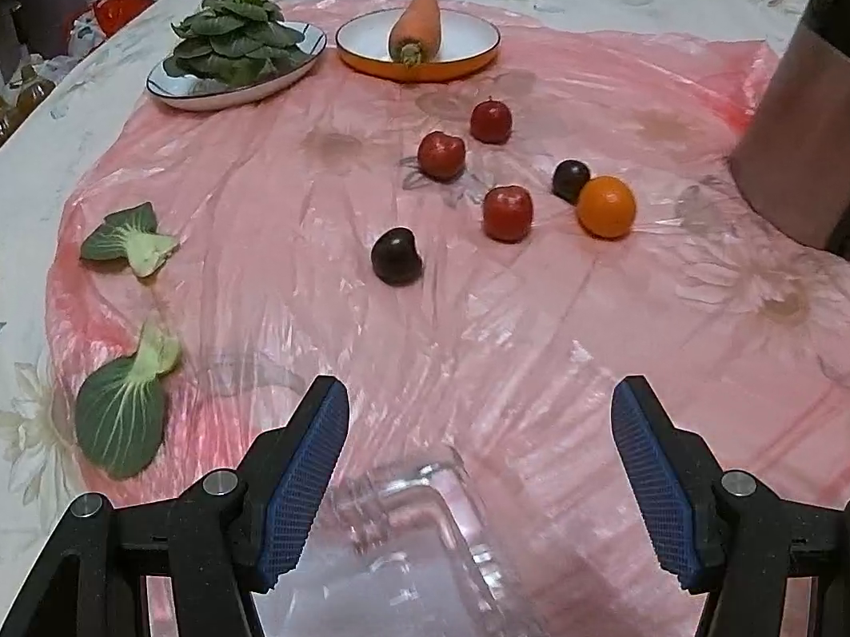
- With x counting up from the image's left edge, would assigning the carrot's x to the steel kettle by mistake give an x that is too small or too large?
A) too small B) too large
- A)
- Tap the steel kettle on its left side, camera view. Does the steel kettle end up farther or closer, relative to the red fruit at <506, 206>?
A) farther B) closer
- A)
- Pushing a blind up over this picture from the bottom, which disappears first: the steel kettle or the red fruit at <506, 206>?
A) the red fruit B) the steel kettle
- A)
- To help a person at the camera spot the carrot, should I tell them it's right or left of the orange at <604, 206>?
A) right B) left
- B)
